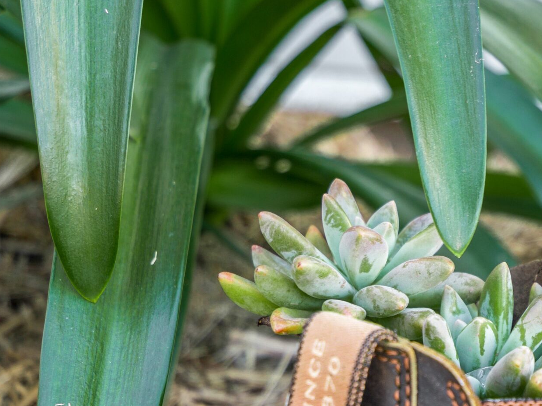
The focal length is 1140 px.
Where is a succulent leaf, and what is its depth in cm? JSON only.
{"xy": [499, 302], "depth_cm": 38.5}
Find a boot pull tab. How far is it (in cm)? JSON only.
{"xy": [326, 398], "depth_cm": 34.3}
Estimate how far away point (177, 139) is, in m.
0.460
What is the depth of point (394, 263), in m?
0.387
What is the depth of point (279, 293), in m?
0.377
